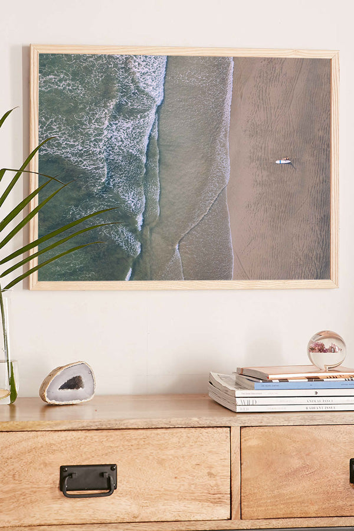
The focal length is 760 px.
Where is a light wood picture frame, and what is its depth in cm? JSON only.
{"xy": [190, 165], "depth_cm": 162.1}
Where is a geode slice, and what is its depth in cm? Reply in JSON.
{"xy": [68, 384], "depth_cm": 146.3}
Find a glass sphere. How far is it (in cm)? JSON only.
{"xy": [326, 350], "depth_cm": 147.5}
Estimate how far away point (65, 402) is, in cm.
145.7
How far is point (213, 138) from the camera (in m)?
1.626
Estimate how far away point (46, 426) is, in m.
1.340
